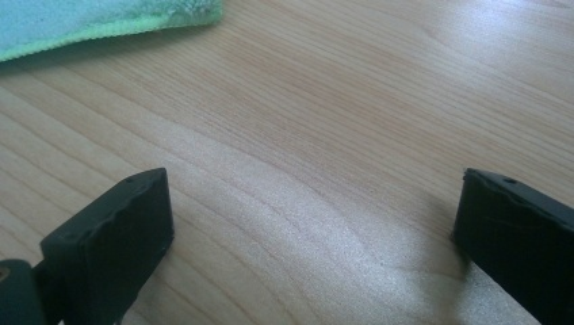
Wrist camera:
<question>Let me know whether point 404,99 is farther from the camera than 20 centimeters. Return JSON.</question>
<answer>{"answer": false}</answer>
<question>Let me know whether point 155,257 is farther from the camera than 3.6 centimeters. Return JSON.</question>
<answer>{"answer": true}</answer>
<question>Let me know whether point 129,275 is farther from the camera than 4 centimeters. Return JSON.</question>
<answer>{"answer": true}</answer>
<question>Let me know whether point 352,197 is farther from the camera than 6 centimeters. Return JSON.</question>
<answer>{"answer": true}</answer>
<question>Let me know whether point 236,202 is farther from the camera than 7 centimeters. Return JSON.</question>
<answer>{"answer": true}</answer>
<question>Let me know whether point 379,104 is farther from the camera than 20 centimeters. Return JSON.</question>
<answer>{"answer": false}</answer>
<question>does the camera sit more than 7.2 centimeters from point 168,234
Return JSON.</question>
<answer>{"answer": true}</answer>
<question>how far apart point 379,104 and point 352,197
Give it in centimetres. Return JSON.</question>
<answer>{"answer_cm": 4.2}</answer>
